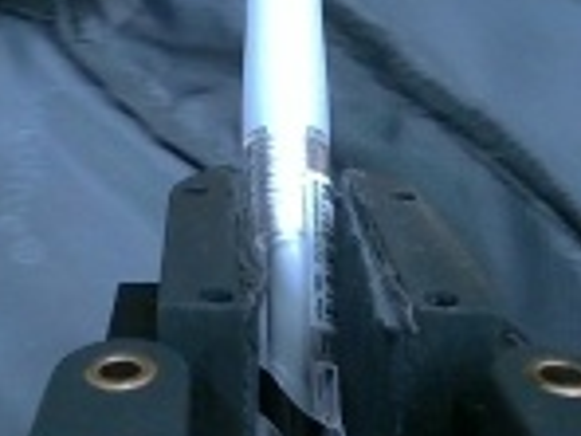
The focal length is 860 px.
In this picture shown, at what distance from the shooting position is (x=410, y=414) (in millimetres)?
77

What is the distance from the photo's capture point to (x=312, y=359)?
0.094 meters

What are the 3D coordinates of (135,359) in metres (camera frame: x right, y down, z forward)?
(-0.013, 0.012, 0.072)

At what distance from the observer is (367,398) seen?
8.5cm

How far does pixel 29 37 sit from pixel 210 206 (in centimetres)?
12.0

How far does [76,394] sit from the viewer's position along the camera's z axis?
2.66 inches

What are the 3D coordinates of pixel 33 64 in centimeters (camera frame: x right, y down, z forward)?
(-5.9, -3.5, 19.2)

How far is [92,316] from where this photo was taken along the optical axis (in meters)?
0.164

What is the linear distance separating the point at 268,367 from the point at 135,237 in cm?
8.8

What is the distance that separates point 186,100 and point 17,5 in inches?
1.90

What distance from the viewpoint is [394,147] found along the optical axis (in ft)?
0.559

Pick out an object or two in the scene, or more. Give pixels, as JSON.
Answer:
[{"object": "pen", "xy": [288, 41]}]

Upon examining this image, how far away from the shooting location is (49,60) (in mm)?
193

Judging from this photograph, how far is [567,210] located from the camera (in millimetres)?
158
